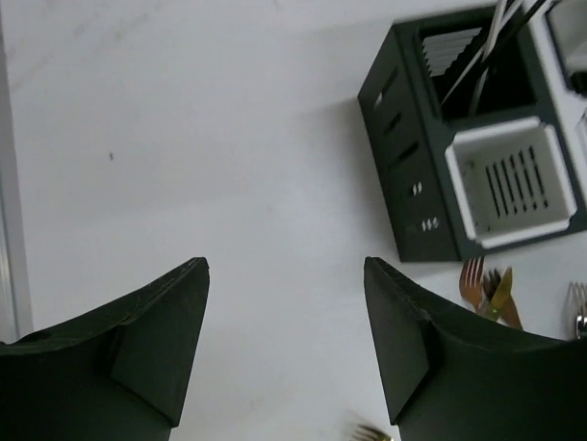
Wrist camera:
Checking: how far is the spot at (13, 70) from the spot at (19, 248)? Report lengths in cm. Answer: ~18.7 centimeters.
Looking at this photo, is the spot at (174, 283) or the spot at (42, 245) farther from where the picture was taken? Answer: The spot at (42, 245).
What is the depth value of the spot at (19, 248)? Report lengths in cm. Answer: ~38.8 centimeters.
Need depth of the spot at (13, 70) from the camera. Report lengths in cm. Answer: ~39.8 centimeters.
